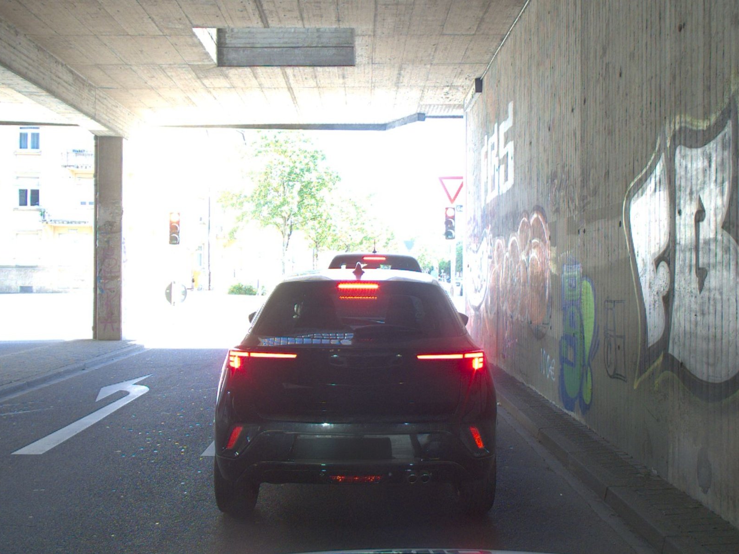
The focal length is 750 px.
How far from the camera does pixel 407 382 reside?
4.38 meters

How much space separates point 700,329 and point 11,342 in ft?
50.0

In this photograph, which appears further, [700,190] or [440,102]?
[440,102]

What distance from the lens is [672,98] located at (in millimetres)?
5291

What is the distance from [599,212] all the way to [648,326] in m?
1.61

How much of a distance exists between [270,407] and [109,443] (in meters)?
3.05

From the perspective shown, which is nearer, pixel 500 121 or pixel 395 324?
pixel 395 324

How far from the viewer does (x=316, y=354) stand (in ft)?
14.0

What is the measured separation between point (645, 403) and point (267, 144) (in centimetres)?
5074

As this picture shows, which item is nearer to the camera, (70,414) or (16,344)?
(70,414)

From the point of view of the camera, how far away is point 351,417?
426 cm

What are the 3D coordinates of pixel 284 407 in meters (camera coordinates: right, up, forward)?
(-0.50, -0.73, 4.41)

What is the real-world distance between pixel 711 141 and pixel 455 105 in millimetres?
11269

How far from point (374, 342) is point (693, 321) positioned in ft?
7.43

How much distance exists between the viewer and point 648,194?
19.0 ft

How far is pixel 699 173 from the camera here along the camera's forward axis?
4903 millimetres

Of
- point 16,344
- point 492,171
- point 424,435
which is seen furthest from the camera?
point 16,344

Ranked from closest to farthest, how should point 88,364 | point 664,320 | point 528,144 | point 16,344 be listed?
point 664,320 → point 528,144 → point 88,364 → point 16,344

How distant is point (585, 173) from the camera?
7346mm

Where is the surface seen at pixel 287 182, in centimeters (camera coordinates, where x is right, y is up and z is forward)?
(-598, 653, 5435)

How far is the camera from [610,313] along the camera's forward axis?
670cm

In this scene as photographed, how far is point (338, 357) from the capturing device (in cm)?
432

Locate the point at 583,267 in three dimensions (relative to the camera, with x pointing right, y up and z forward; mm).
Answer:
(2160, 93, 7480)
